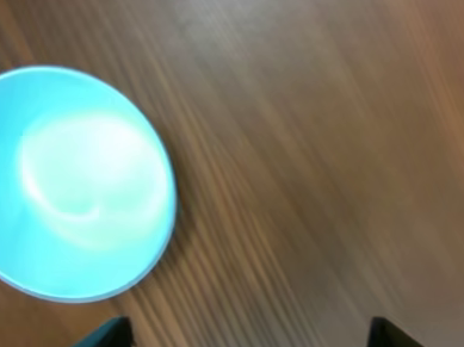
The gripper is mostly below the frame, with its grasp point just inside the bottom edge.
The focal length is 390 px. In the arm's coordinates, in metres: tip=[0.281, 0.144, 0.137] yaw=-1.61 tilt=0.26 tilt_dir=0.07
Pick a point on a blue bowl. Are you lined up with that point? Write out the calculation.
Blue bowl: pixel (59, 191)
Spot straight below the gripper: (257, 204)
Error right in the image ≈ -0.125 m
Error up in the image ≈ 0.007 m
Image right, in the arm's axes = (cos(yaw), sin(yaw)) = (cos(-1.61), sin(-1.61)) = (-0.039, -0.999)
Image up, in the arm's axes = (-sin(yaw), cos(yaw)) = (0.999, -0.039)
Move = error right × image right + error up × image up = -0.125 × (-0.039, -0.999) + 0.007 × (0.999, -0.039) = (0.012, 0.125) m
New position = tip + move = (0.281, 0.144) + (0.012, 0.125) = (0.293, 0.269) m
Distance to move = √(0.012² + 0.125²) = 0.126 m
Lined up (within 0.02 m)? 0.126 ≥ 0.02, so no
